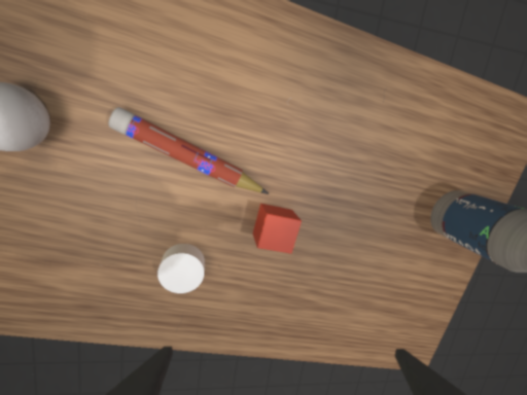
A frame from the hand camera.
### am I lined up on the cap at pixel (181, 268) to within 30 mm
No.

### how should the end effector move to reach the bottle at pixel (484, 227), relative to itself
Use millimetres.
right by 167, up by 7 and forward by 111

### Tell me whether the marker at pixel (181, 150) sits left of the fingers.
Yes.

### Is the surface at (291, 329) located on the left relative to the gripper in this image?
No.

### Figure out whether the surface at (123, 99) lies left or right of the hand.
left

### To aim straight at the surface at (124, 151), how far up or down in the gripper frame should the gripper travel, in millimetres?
up by 66

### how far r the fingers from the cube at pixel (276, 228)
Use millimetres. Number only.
108

